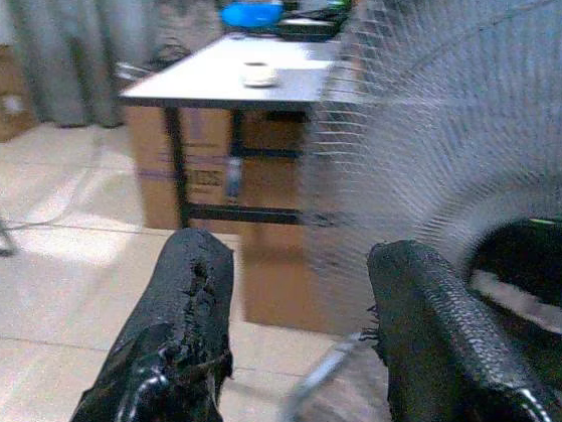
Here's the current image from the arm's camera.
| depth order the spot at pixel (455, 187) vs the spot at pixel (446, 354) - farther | The spot at pixel (455, 187). |
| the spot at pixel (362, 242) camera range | 11.9 inches. |
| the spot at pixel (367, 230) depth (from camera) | 11.6 inches. |
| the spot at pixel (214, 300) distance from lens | 2.9 inches. |
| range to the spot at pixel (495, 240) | 8.6 inches. |
